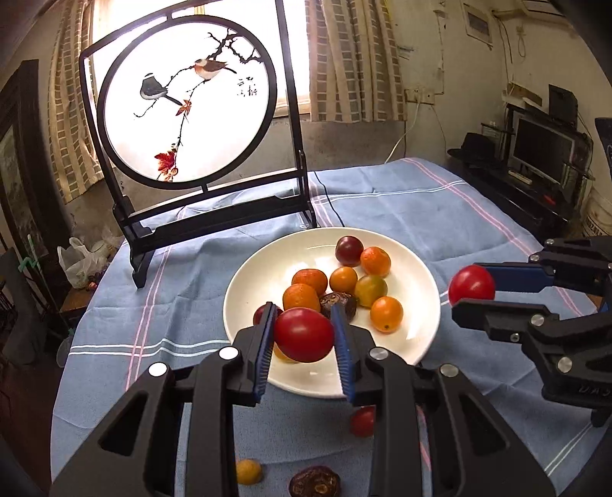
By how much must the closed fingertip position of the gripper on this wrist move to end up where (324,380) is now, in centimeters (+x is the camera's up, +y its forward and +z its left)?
(-9.2, 7.5, -2.2)

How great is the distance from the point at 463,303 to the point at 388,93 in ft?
3.273

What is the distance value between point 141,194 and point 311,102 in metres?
0.924

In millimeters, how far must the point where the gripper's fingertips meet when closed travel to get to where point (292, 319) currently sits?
26

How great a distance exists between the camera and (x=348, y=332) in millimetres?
93

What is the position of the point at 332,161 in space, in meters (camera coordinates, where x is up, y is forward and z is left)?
(0.440, 1.088, -0.146)

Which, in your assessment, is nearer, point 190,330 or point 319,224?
point 190,330

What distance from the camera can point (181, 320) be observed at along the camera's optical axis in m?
0.285

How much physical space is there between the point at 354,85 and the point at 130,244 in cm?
89.0

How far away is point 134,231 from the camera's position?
36.3 centimetres

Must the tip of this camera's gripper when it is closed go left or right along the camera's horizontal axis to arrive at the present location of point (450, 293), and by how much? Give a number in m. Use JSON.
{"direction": "right", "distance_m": 0.082}

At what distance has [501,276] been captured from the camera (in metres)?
0.102

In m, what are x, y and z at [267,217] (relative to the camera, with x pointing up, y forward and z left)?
(0.062, 0.424, 0.064)

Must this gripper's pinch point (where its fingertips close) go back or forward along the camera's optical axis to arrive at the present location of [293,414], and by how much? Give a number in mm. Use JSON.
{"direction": "forward", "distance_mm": 57}

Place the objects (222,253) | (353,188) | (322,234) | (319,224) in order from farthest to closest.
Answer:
1. (353,188)
2. (319,224)
3. (222,253)
4. (322,234)

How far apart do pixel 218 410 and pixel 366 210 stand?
455mm

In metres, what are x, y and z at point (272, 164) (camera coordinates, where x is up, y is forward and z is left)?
(0.407, 1.051, 0.141)

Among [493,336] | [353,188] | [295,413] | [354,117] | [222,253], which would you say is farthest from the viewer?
[354,117]

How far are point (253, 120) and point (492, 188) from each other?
3.614 feet

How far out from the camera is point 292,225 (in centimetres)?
44.8

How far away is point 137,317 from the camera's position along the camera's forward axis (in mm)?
291

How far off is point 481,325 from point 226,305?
251 millimetres

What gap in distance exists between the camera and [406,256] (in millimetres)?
303

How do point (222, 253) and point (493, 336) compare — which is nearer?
point (493, 336)

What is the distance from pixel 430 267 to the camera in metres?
0.315

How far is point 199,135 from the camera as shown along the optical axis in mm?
314

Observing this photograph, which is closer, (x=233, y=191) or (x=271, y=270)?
(x=271, y=270)
